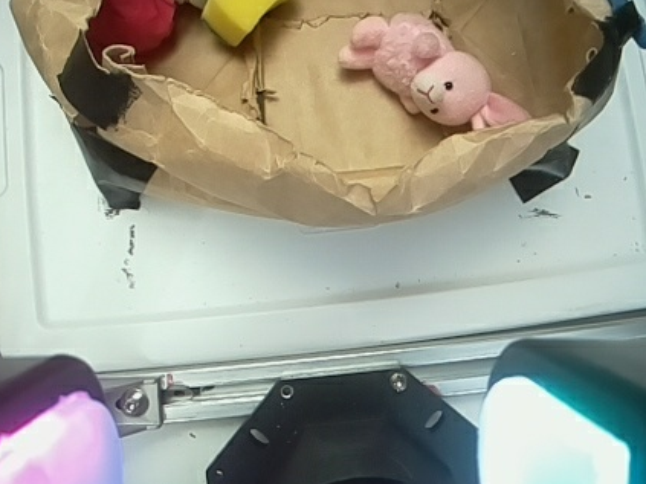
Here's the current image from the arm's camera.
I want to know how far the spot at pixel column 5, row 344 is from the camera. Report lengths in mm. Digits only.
300
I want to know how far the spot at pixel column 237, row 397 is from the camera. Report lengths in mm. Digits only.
305
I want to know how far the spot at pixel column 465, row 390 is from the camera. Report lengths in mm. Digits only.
309
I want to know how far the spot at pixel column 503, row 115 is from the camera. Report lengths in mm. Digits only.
261
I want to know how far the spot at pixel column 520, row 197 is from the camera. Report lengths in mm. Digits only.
313
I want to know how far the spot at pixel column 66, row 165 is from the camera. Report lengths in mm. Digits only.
302
